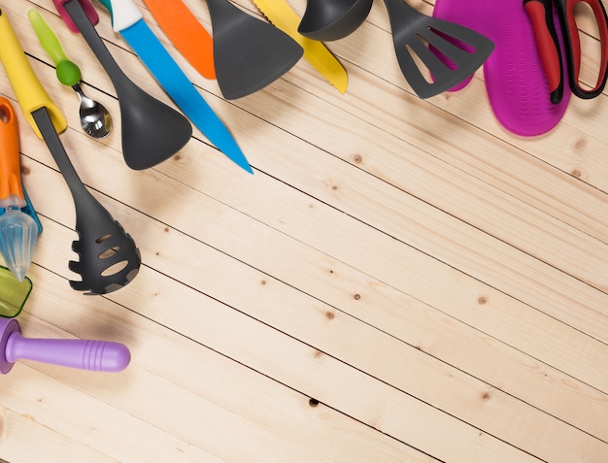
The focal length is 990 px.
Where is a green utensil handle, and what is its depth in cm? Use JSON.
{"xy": [54, 50], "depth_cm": 98.5}
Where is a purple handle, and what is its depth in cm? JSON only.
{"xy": [69, 352], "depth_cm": 96.2}
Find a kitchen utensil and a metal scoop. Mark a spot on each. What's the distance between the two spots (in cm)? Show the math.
Kitchen utensil: pixel (92, 228), depth ≈ 96.4 cm
Metal scoop: pixel (73, 80), depth ≈ 98.1 cm
Gap across the image ≈ 15.0 cm
Depth gap = 98.1 − 96.4 = 1.7 cm
Total distance = √(gap across the image² + depth gap²) = √(15.0² + 1.7²) = 15.1 cm
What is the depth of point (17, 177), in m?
0.989
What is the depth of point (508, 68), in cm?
103.9
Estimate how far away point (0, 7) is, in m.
1.001
